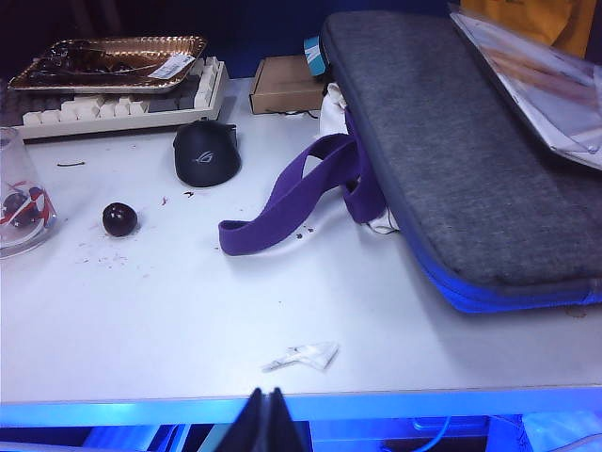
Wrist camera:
At which pixel can you see the purple strap, and how far away, in centimetres? Return JSON. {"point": [301, 198], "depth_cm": 33.4}
Point (146, 138) or point (258, 258): which one is nearer the camera? Return JSON. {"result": "point (258, 258)"}
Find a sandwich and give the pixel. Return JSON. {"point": null}
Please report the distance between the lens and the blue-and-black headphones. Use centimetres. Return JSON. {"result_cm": null}
What's the 3D distance point (189, 287) to point (409, 214), in centimetres? Return JSON. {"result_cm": 16.7}
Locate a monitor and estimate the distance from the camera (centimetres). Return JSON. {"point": null, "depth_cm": null}
